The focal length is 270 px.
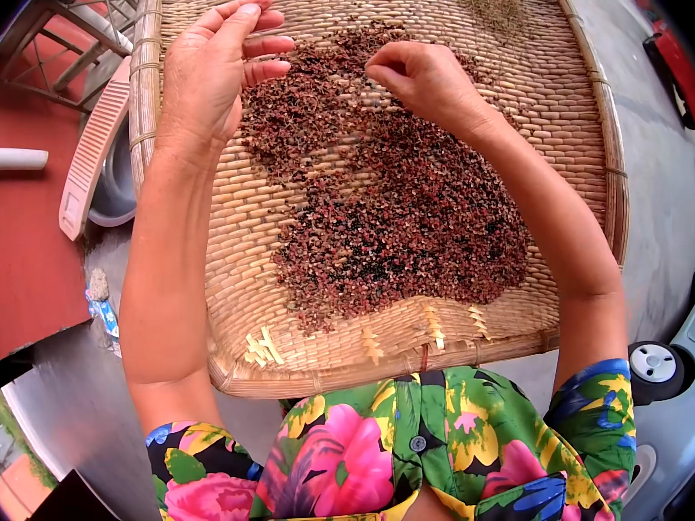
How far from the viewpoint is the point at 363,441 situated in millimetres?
177

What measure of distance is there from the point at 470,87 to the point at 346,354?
0.317m

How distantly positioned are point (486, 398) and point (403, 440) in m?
0.087

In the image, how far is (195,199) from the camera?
5.88 inches

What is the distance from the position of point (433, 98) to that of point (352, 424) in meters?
0.284

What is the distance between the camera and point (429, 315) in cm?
31.5

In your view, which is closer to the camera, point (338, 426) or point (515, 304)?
point (338, 426)

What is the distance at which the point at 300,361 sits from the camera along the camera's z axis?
318 millimetres

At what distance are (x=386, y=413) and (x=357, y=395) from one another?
0.148 ft

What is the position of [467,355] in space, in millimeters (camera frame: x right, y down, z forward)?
(135, 105, 267)

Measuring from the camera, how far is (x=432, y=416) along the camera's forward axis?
20.3 centimetres

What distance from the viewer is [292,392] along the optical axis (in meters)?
0.254

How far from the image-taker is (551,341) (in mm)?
244

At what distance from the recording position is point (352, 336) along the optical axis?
1.112 ft

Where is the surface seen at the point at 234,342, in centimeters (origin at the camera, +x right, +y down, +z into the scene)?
(-13.2, 9.5, 28.4)

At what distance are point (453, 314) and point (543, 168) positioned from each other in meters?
0.212

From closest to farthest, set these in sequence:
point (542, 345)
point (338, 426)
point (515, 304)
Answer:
point (338, 426) < point (542, 345) < point (515, 304)

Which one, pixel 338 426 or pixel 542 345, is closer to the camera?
pixel 338 426

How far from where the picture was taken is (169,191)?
0.128 m

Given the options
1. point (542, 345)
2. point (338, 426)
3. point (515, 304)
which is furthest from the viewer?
point (515, 304)

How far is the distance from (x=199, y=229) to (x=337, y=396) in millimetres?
198

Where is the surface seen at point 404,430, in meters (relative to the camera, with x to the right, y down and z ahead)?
(0.051, 0.146, 0.195)
